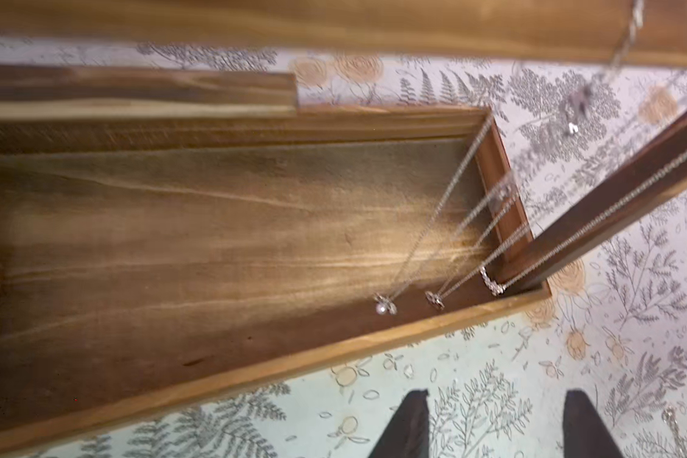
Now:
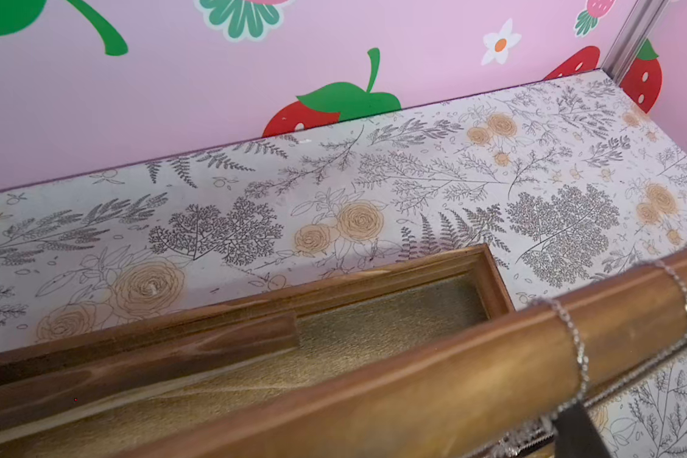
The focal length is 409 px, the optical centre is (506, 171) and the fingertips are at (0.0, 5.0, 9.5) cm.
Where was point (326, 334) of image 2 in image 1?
[320, 164]
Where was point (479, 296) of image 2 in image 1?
[476, 159]
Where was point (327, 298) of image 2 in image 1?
[323, 127]
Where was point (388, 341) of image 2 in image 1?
[382, 183]
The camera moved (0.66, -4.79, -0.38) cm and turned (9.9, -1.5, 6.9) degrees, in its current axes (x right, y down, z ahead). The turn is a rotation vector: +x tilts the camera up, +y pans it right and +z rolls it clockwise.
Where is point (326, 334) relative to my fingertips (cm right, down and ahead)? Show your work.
Match in image 1: (320, 164)
Lens distortion: small, but non-square pixels can throw off triangulation
Depth ≈ 28.4 cm
Right of the camera ≈ -12.5 cm
Down from the camera ≈ 10.5 cm
Offset = (right, down, depth) - fingertips = (-12.5, 10.5, 28.4) - (0.0, 5.0, 9.5) = (-12.5, 5.5, 18.9) cm
If I closed now, would that point be between the fingertips? no
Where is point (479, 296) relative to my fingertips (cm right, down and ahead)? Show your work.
Match in image 1: (476, 159)
Lens distortion: small, but non-square pixels can throw off triangulation
Depth ≈ 33.7 cm
Right of the camera ≈ -2.2 cm
Down from the camera ≈ 9.6 cm
Offset = (right, down, depth) - fingertips = (-2.2, 9.6, 33.7) - (0.0, 5.0, 9.5) = (-2.2, 4.6, 24.2) cm
If I closed now, would that point be between the fingertips? no
